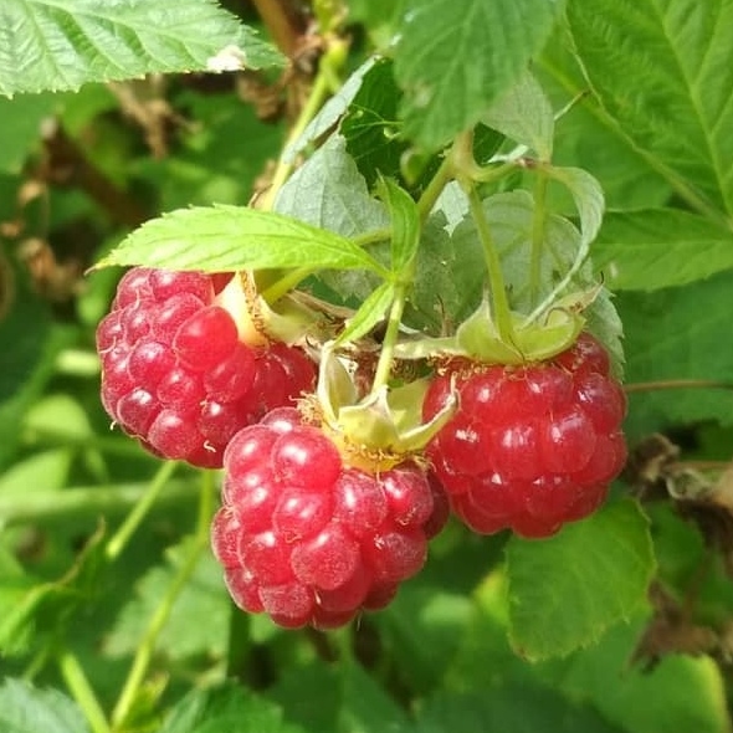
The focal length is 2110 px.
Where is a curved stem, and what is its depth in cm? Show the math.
Position in the image: (167, 604)
Edges: (114, 727), (211, 473)
Span in pixels = sqrt((211 - 114)^2 + (727 - 473)^2) = 272 px
True span ≈ 3.1 cm
Depth = focal length * true span / span in pixels = 2110 * 3.1 / 272 = 24.0 cm
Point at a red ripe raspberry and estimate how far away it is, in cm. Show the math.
Position in the image: (317, 524)
Edges: (224, 502), (426, 554)
Span in pixels = sqrt((426 - 224)^2 + (554 - 502)^2) = 209 px
True span ≈ 1.7 cm
Depth = focal length * true span / span in pixels = 2110 * 1.7 / 209 = 17.2 cm
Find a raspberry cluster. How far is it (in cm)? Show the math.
Position in the image: (331, 462)
Edges: (106, 403), (604, 492)
Span in pixels = sqrt((604 - 106)^2 + (492 - 403)^2) = 506 px
True span ≈ 4.3 cm
Depth = focal length * true span / span in pixels = 2110 * 4.3 / 506 = 17.9 cm
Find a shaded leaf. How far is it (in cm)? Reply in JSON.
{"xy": [670, 31], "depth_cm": 20.6}
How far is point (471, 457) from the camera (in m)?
0.179
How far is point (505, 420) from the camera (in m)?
0.177
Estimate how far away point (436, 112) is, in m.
0.160
